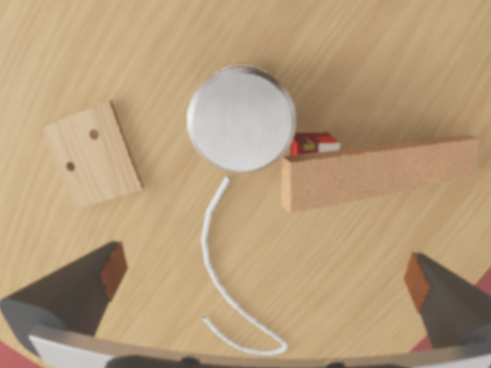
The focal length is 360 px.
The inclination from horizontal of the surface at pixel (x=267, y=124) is 0°.
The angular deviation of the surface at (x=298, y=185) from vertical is 78°.
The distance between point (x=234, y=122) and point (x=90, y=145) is 18.6 cm.
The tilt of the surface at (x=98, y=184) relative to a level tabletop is 0°.
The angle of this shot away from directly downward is 21°.
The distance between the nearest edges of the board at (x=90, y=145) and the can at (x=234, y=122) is 8.6 cm.
